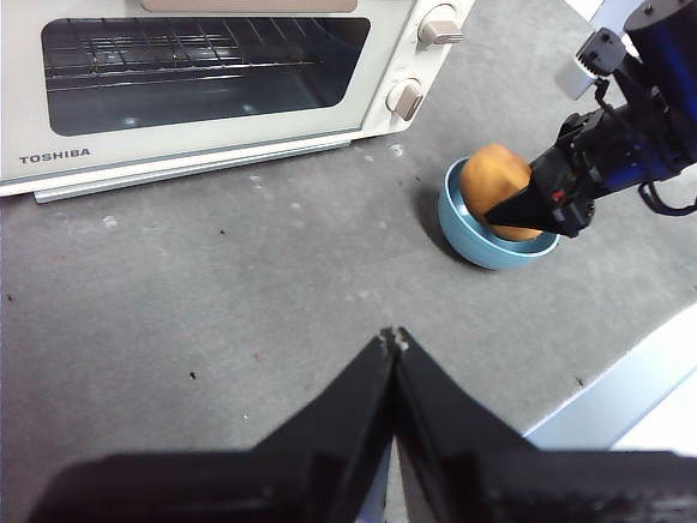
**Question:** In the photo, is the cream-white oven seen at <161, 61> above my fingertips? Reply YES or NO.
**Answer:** YES.

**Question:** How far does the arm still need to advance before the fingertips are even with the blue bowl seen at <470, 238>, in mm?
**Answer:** 336

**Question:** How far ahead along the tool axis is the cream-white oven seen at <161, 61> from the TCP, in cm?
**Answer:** 26.4

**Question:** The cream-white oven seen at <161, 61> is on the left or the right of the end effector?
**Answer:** left

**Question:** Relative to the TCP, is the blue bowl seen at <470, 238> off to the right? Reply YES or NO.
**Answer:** YES.

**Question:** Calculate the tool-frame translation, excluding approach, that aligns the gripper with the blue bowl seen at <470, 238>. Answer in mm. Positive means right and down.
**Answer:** (67, 96)

